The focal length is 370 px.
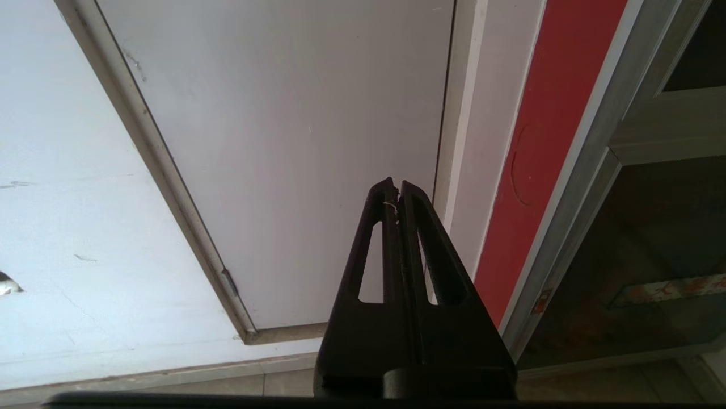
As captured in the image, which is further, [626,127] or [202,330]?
[202,330]

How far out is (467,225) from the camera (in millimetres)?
794

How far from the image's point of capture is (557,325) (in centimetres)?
78.0

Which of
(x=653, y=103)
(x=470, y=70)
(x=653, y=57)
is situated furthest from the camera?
(x=470, y=70)

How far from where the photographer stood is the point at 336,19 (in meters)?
0.525

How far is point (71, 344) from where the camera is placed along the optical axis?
96.3 centimetres

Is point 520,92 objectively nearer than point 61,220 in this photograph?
Yes

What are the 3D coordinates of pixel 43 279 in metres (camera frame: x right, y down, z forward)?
(-0.680, 0.156, 0.788)

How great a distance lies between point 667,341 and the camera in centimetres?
90.3

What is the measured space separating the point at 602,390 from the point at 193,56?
1302 millimetres

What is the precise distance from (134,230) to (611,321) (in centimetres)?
102.1

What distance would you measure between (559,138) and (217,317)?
870 mm

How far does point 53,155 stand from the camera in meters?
0.597

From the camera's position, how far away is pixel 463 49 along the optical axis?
1.872 ft

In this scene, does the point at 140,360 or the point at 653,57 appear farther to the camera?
the point at 140,360

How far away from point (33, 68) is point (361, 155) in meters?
0.496

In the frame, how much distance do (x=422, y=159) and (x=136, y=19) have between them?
502 mm

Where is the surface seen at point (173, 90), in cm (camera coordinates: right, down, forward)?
(-28.8, -18.1, 56.8)

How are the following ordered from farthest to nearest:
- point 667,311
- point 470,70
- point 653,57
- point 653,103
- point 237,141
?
point 667,311, point 237,141, point 470,70, point 653,103, point 653,57

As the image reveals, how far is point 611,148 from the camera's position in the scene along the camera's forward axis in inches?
18.34

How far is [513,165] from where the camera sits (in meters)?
0.653

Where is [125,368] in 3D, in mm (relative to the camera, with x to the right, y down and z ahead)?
(-689, 475, 1074)

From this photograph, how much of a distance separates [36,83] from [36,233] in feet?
1.075
